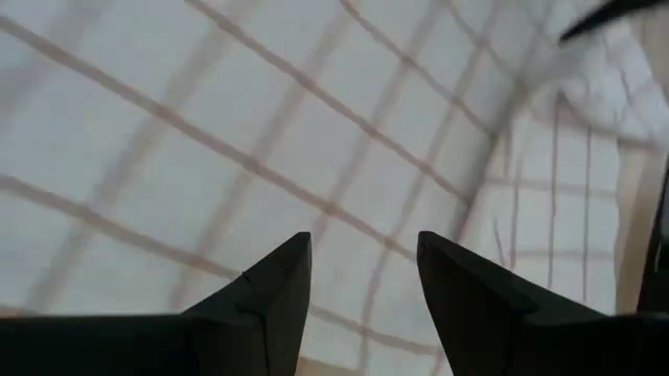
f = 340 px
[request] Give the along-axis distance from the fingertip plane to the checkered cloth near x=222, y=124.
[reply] 10.1 cm.
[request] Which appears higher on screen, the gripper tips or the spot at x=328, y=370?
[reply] The gripper tips.
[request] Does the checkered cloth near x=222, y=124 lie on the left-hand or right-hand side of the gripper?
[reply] Left.
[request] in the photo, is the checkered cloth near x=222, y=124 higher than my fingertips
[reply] Yes.
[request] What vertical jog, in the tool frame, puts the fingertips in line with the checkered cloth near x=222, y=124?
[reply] 2.5 cm up.
